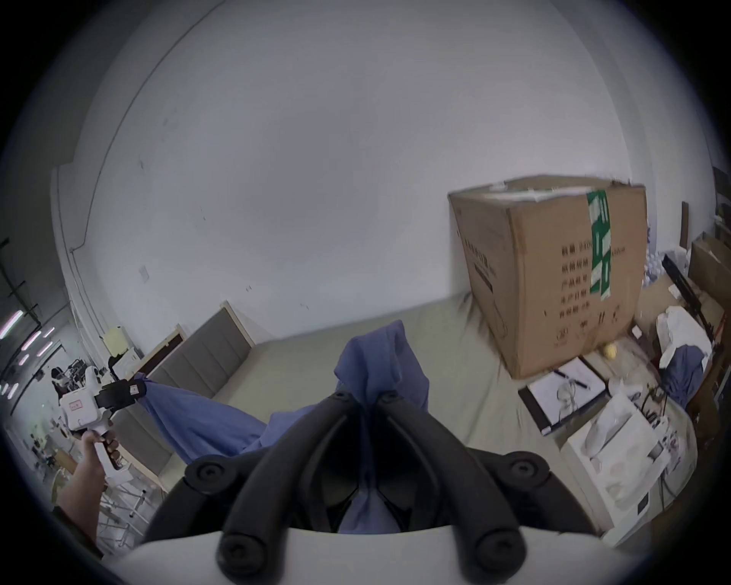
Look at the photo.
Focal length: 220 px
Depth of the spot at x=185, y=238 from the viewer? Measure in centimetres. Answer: 115.5 cm
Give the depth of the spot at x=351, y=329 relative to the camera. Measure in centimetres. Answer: 115.9 cm
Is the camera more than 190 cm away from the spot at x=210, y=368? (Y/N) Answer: N
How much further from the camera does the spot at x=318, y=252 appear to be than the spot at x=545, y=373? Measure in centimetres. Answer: 61.5 cm
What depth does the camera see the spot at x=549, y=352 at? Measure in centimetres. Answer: 45.3 cm
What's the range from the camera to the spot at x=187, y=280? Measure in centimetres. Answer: 130.6 cm
